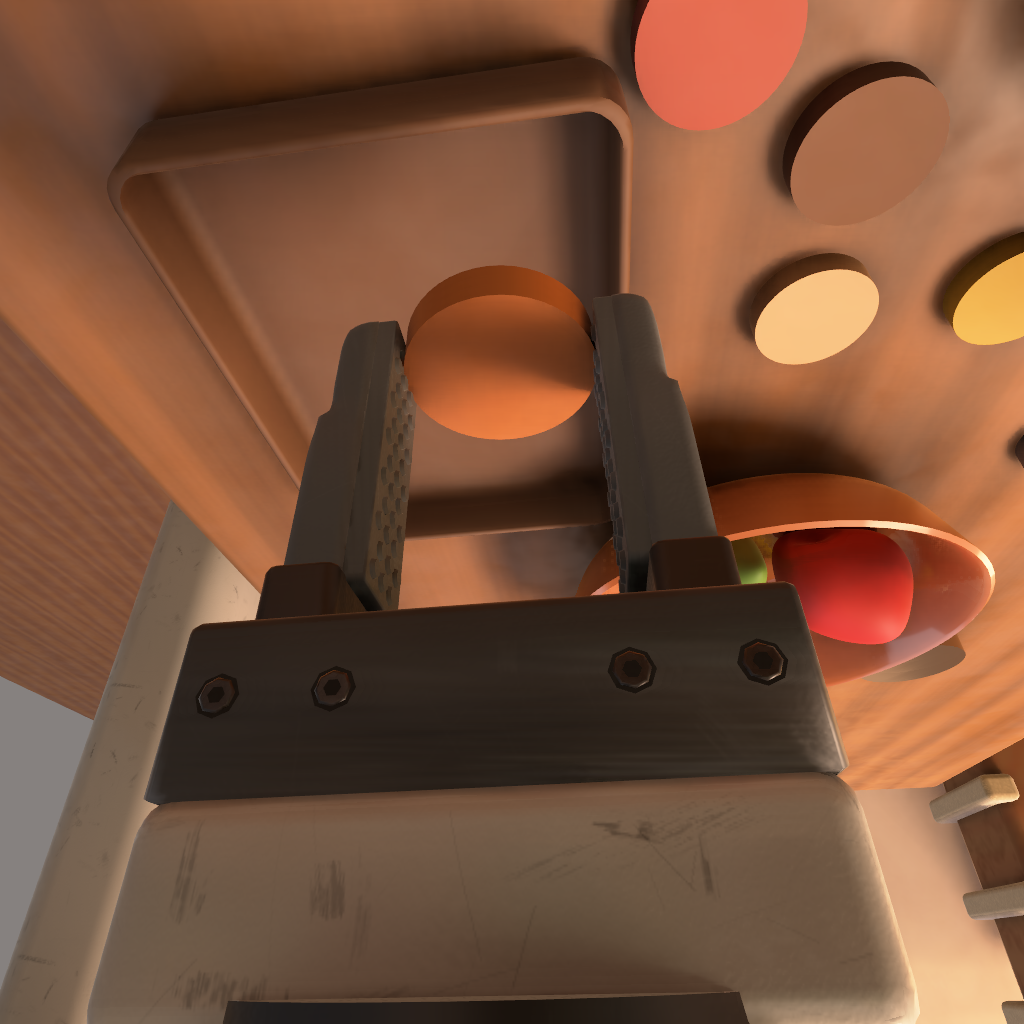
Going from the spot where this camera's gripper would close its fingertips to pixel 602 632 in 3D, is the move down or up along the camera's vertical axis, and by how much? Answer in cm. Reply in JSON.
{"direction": "down", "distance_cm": 4.6}

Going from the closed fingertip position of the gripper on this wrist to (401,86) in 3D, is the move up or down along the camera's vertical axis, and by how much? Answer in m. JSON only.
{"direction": "up", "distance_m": 0.064}

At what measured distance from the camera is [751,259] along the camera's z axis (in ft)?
0.64

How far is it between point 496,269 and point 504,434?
0.04 m

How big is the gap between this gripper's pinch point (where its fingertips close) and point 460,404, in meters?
0.01

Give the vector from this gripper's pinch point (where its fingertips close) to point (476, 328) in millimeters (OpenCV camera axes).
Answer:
(-4, 1, -13)

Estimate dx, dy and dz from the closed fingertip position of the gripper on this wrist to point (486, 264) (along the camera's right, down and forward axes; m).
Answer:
(-0.005, -0.039, 0.063)

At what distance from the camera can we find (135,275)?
0.19 metres

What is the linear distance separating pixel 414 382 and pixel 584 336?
33 mm

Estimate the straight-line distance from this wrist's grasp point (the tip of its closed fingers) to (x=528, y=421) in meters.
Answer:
0.02

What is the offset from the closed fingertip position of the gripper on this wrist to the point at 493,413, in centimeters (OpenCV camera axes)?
(-0.1, 1.3, 0.5)

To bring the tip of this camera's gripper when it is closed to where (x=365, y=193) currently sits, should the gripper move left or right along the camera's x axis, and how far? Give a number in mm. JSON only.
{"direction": "left", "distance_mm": 36}

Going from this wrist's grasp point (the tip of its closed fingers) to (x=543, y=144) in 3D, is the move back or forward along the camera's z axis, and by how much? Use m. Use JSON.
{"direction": "forward", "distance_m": 0.036}

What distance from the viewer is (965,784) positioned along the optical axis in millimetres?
1094

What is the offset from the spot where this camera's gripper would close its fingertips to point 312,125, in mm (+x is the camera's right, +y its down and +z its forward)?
(-41, -51, 16)

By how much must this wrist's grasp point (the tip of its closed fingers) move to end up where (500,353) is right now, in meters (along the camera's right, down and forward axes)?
(0.000, 0.004, -0.008)

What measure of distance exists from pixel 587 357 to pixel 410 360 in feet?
0.11

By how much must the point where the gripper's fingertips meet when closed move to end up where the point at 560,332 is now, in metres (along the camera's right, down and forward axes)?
(0.011, 0.001, -0.012)

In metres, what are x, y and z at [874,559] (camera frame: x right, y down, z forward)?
(0.149, 0.020, 0.268)

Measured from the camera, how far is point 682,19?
0.450ft
